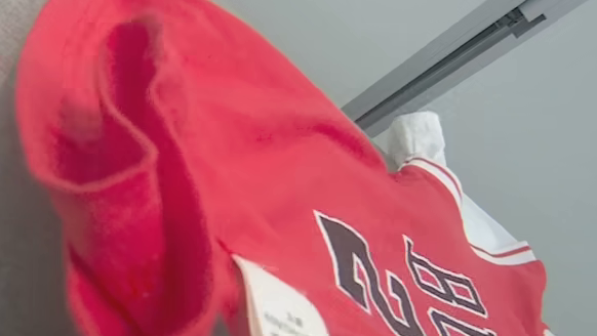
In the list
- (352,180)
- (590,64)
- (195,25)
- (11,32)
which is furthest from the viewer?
(590,64)

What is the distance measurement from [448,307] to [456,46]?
46.6 cm

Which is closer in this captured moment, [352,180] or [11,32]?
[11,32]

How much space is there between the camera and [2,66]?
14.5 cm

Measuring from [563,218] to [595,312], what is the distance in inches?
8.72

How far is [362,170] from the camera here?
0.986 ft

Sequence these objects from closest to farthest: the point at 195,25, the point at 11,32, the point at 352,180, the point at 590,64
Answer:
the point at 11,32 < the point at 195,25 < the point at 352,180 < the point at 590,64

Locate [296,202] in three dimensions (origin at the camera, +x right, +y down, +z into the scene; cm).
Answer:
(-0.1, 1.5, 21.8)

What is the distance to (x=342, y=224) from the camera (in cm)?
24.1

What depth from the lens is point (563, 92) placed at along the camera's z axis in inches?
28.20

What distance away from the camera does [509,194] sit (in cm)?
80.5

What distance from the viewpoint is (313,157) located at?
256 millimetres

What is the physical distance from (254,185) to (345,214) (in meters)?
0.07

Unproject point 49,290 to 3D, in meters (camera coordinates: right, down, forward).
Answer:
(-0.063, 0.031, 0.118)

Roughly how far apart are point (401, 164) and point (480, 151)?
0.42 metres

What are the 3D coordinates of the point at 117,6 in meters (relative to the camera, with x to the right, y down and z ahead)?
(-0.073, -0.067, 0.204)

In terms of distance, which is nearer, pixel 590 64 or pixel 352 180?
pixel 352 180

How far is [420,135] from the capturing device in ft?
1.33

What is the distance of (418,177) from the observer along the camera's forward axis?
37.1 cm

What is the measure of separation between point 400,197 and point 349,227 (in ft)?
0.29

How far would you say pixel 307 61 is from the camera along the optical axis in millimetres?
682

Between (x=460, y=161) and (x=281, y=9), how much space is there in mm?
328
